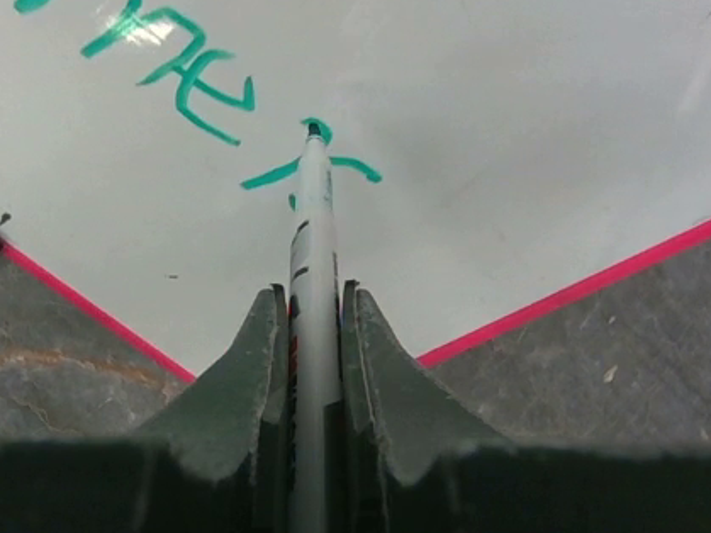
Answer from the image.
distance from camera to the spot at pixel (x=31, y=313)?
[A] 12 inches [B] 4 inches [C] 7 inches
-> A
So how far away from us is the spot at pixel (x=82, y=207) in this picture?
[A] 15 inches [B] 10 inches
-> B
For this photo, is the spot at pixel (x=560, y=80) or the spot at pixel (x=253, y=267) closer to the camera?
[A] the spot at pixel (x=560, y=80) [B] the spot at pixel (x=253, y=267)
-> A
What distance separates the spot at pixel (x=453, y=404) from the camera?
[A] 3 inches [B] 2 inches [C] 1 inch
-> A
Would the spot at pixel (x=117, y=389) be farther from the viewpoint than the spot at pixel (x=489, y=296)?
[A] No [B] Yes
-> B
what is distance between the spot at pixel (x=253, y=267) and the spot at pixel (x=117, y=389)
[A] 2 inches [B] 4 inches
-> B
